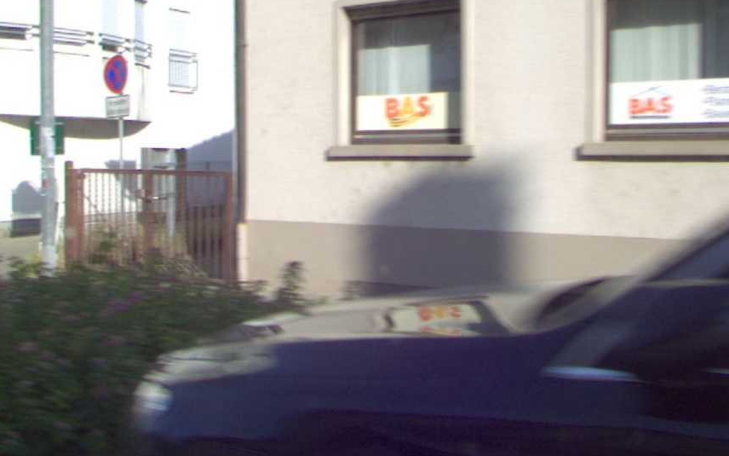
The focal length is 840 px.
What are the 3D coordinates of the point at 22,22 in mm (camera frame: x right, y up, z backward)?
(-7356, 4244, -17442)

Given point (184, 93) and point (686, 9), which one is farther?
point (184, 93)

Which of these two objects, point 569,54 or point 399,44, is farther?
point 399,44

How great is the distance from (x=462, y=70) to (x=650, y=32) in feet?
6.10

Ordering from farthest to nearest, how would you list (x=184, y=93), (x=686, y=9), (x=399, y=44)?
(x=184, y=93)
(x=399, y=44)
(x=686, y=9)

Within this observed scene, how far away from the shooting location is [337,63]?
8.71 m

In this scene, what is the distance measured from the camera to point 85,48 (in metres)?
18.7

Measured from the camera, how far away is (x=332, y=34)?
874 centimetres

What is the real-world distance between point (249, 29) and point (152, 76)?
12.9 meters

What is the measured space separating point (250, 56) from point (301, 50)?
67cm

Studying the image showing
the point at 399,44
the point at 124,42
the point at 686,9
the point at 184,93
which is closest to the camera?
the point at 686,9

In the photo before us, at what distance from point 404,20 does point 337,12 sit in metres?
0.73

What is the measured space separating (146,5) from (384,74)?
13.9 m

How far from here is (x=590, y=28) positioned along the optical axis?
7347mm

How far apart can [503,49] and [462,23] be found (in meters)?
0.87

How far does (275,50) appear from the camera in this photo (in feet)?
30.0

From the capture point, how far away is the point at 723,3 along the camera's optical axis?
7251 millimetres

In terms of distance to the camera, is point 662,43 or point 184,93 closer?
point 662,43

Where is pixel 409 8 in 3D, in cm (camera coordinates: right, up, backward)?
(45, 215, -842)

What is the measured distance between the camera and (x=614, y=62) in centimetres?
755

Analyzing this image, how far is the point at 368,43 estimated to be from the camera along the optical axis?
9061 mm

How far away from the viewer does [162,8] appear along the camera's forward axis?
71.0 ft

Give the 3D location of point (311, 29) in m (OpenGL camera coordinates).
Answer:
(-0.58, 2.06, -8.89)
